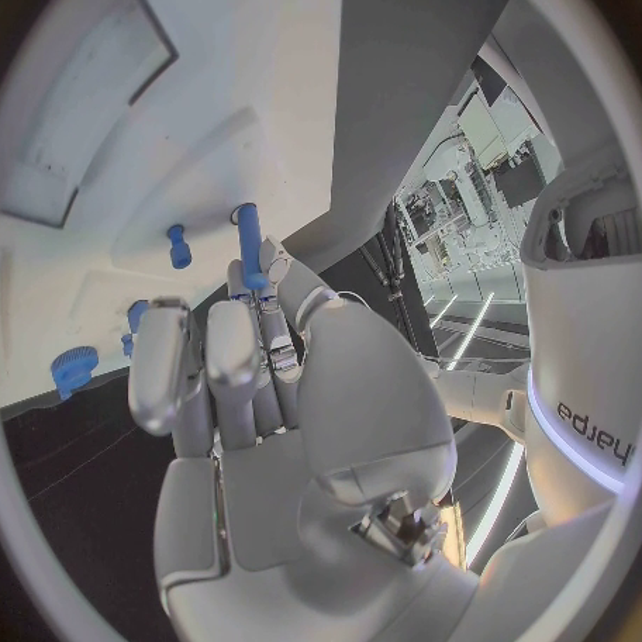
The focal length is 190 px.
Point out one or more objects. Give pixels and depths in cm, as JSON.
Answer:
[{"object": "small blue peg", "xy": [249, 244], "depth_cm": 11.4}]

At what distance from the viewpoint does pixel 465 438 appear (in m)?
2.46

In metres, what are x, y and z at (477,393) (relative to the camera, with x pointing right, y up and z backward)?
(0.329, -0.124, -0.309)

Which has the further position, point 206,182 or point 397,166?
point 397,166

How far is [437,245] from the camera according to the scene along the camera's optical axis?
118.56 inches

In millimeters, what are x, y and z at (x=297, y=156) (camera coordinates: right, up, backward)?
(-16, 94, -116)

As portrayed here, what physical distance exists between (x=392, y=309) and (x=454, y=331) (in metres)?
3.87

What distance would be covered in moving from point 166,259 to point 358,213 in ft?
0.95

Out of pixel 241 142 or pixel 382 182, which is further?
pixel 382 182

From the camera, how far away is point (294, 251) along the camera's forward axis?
0.968 ft

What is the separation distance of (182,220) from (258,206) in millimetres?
62

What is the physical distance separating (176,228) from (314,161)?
0.357ft

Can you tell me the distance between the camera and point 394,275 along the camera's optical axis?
646mm

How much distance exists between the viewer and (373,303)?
2.217ft

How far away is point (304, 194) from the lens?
0.549 ft

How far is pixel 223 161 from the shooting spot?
8.2 cm

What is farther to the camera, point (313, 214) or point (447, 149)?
point (447, 149)

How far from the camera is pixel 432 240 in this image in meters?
3.01
